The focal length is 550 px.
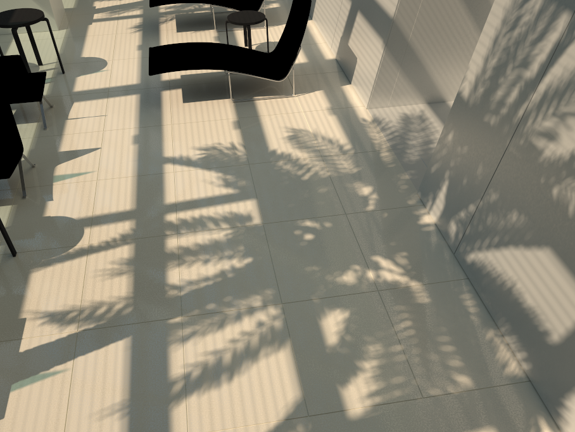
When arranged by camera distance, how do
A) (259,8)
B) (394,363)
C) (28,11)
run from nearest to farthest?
(394,363)
(28,11)
(259,8)

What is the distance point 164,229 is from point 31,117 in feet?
10.4

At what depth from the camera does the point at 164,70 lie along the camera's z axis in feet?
24.0

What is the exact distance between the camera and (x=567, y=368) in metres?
3.47

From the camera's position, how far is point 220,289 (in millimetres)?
4671

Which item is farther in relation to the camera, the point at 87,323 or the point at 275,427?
the point at 87,323

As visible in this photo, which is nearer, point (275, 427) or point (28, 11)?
point (275, 427)

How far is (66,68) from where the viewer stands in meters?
8.67

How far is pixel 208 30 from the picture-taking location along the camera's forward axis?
32.5 feet

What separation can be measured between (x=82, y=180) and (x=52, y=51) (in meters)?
4.02

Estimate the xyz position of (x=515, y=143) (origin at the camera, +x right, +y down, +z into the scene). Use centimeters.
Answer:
(172, -54, 433)

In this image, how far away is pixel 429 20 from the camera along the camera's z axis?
22.7 feet

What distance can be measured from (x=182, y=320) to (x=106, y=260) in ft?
3.64

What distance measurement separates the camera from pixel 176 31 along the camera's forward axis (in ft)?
32.4

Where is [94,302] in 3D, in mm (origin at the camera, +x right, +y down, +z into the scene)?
(-1616, 713, 4581)

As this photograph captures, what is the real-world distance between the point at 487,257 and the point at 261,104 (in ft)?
13.3

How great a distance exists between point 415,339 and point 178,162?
3.51 metres

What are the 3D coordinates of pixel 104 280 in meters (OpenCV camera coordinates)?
(-1.59, 0.56, 4.80)

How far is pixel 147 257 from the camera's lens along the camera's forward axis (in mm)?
5053

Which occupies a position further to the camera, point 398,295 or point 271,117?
point 271,117

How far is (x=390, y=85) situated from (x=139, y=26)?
4922 millimetres

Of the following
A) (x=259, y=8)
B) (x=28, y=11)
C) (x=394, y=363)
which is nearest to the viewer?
(x=394, y=363)

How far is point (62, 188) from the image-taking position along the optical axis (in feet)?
19.8
